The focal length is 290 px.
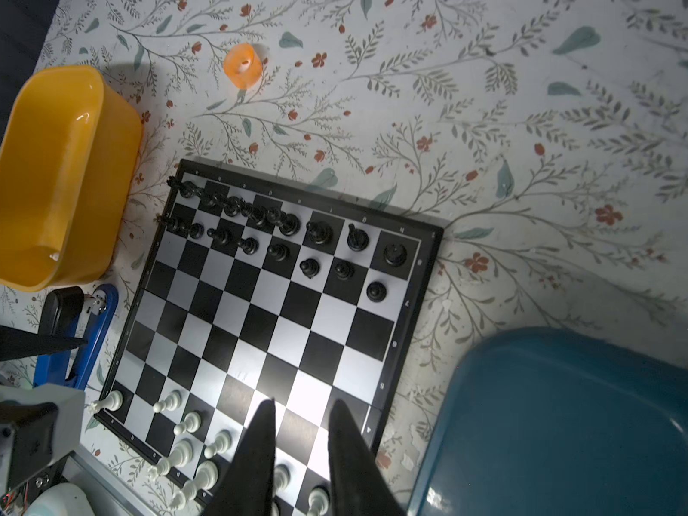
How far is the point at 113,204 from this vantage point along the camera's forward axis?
12.10 inches

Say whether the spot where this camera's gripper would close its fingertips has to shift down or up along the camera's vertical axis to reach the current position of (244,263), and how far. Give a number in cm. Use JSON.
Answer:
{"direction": "up", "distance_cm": 4.3}

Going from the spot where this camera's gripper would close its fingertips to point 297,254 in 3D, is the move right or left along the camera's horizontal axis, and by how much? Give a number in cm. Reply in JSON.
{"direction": "left", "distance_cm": 3.0}

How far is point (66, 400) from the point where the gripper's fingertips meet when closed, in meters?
0.148

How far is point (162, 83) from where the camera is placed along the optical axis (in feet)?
1.119

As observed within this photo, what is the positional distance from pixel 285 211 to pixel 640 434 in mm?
286

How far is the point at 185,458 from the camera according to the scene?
9.76 inches

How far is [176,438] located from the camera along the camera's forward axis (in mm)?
260

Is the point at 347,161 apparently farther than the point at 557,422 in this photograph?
Yes

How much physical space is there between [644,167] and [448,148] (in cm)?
12.8

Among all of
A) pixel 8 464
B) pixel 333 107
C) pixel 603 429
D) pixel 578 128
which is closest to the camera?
pixel 8 464

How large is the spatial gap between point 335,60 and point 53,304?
37.5 centimetres

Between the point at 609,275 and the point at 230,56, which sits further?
the point at 230,56

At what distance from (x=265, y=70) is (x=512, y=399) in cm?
36.8

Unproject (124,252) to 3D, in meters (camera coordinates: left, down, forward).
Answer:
(0.269, -0.006, 0.320)

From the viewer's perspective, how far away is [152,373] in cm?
27.4

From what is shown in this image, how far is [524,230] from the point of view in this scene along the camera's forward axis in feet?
0.805

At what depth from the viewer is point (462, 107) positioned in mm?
266

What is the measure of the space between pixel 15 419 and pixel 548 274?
1.084ft

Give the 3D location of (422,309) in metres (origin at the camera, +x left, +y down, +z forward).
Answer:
(-0.062, 0.039, 0.251)

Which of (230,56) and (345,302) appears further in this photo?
(230,56)

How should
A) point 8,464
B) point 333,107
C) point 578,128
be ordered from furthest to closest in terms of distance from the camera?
point 333,107, point 578,128, point 8,464

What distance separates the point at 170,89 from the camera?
33.7cm

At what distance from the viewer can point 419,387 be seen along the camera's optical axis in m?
0.244

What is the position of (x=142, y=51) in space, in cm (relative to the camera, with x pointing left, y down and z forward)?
(27.8, -26.7, 35.6)

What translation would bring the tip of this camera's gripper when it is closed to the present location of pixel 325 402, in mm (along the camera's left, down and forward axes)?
(2, 62, 145)

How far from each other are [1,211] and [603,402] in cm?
62.1
